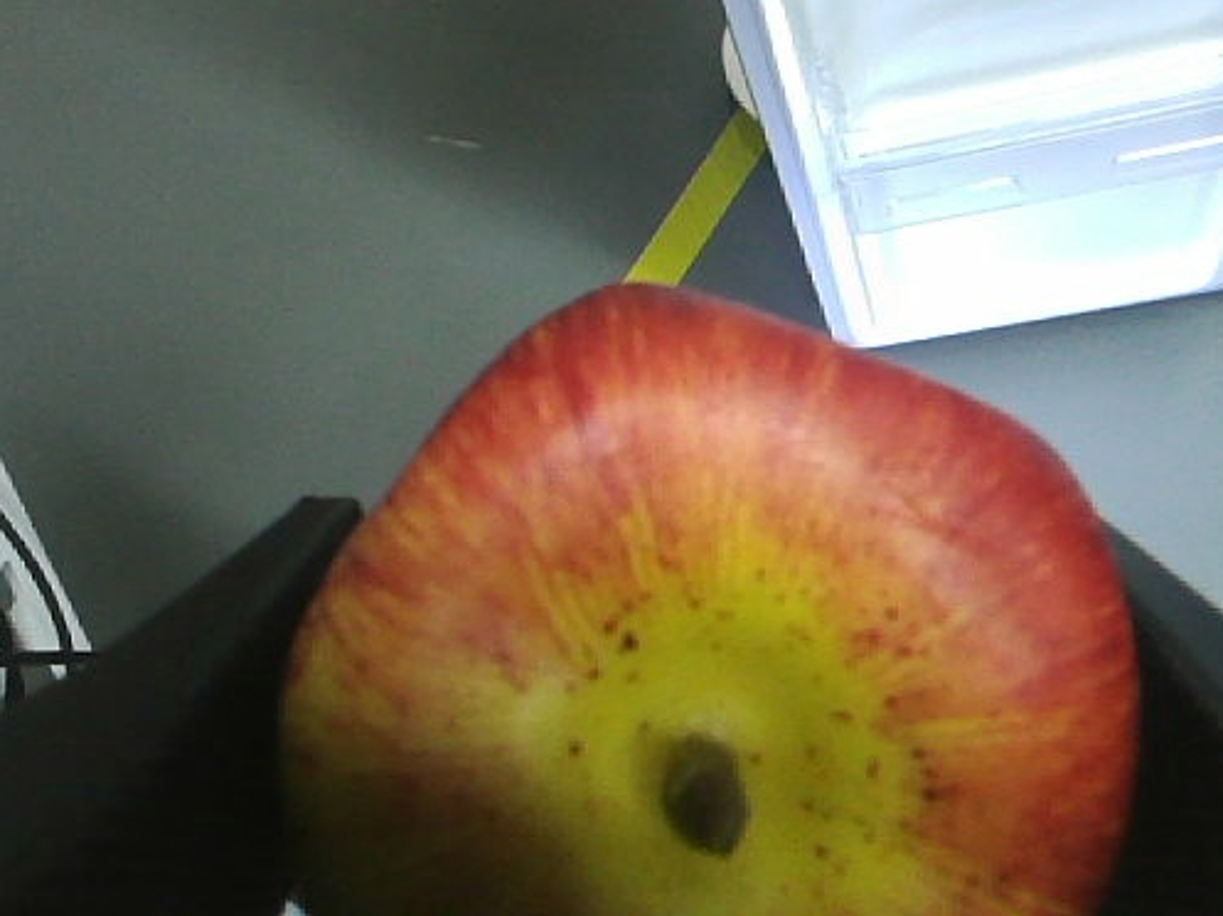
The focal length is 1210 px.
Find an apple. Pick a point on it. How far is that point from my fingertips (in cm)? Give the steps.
Where the fingertips would meet: pixel (716, 584), depth: about 12.0 cm
Apple: pixel (724, 619), depth: about 8.9 cm
Forward = object depth - fingertip depth = 8.9 - 12.0 = -3.1 cm
Right of the fingertips: about 0.1 cm
Down from the fingertips: about -0.5 cm
Total distance = sqrt(forward^2 + right^2 + down^2) = sqrt((-3.1)^2 + 0.1^2 + (-0.5)^2) = 3.1 cm
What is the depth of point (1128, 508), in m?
1.02
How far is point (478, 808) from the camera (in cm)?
8.7
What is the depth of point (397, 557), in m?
0.09
